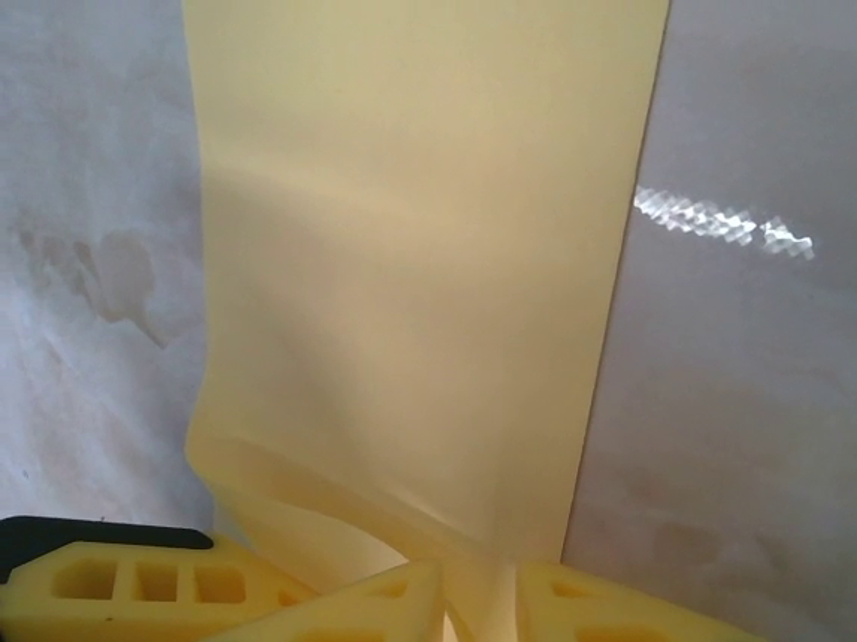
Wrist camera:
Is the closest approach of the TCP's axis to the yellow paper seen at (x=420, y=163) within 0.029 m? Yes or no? No
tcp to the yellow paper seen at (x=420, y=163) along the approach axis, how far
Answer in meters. 0.031 m
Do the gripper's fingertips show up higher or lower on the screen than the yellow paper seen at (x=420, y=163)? Lower
